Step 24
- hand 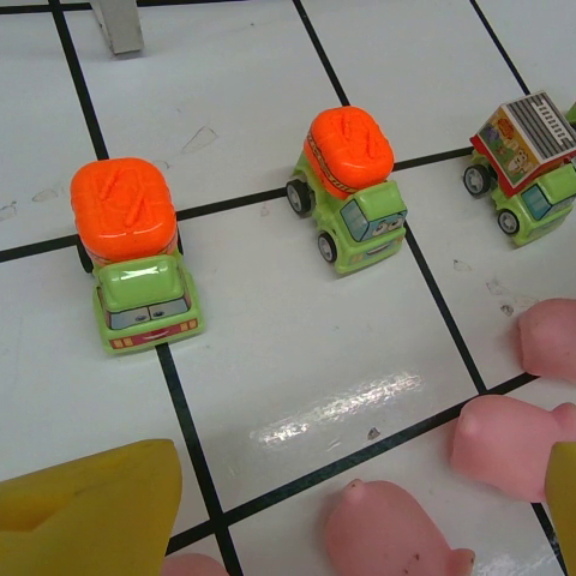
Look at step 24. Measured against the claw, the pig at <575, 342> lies right.
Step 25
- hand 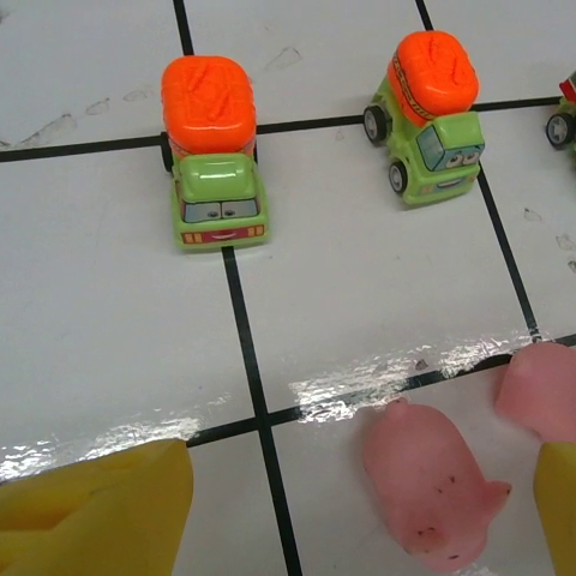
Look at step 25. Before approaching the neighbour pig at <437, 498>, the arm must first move 2.0 cm to the right and 3.2 cm down.
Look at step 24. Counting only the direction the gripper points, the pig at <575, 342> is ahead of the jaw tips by 7.3 cm.
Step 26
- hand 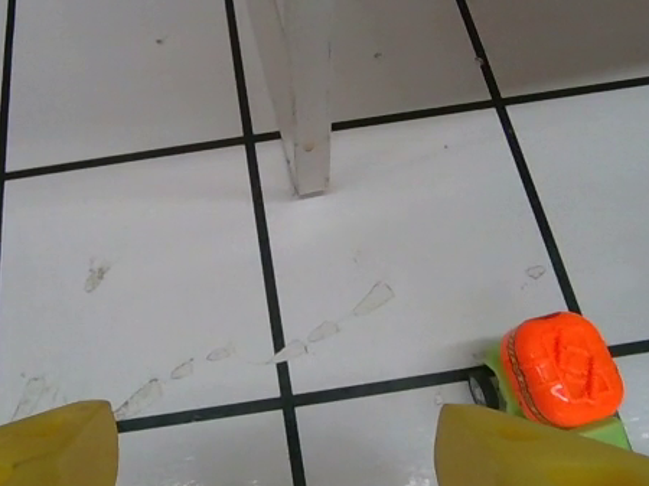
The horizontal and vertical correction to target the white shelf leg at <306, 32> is 0.8 cm to the right and 5.2 cm up.
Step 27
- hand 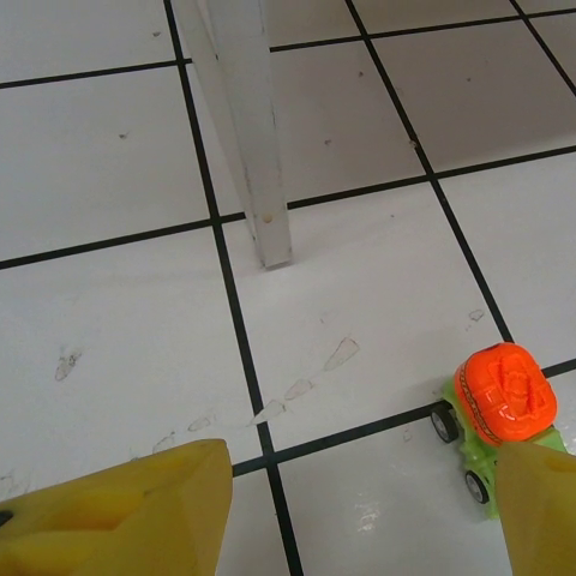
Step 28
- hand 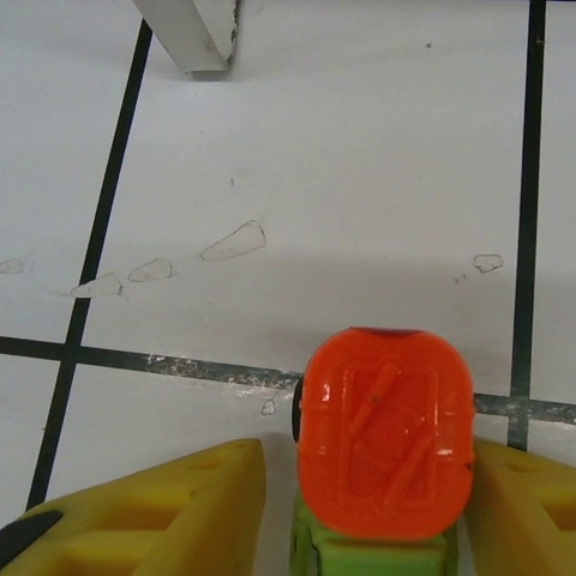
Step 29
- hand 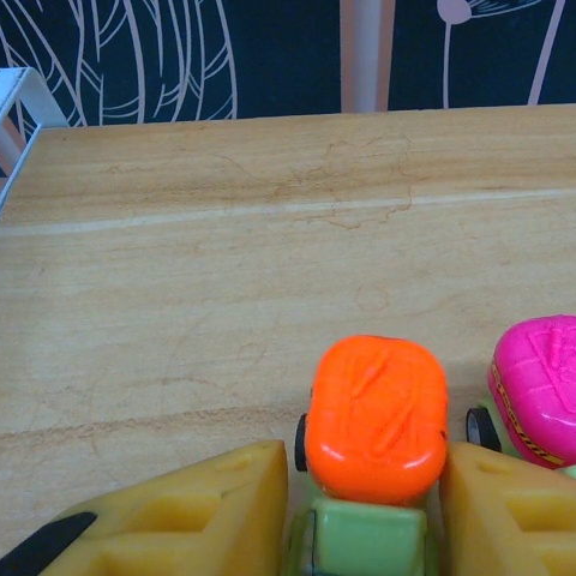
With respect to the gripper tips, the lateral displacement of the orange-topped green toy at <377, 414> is 0.2 cm to the right.
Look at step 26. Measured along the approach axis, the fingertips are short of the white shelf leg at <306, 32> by 7.3 cm.
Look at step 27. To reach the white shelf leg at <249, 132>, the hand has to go left.
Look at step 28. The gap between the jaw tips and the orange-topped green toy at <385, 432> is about 3.4 cm.
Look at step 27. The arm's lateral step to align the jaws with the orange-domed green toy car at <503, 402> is 4.2 cm to the right.
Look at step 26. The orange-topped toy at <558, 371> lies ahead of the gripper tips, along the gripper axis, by 4.7 cm.
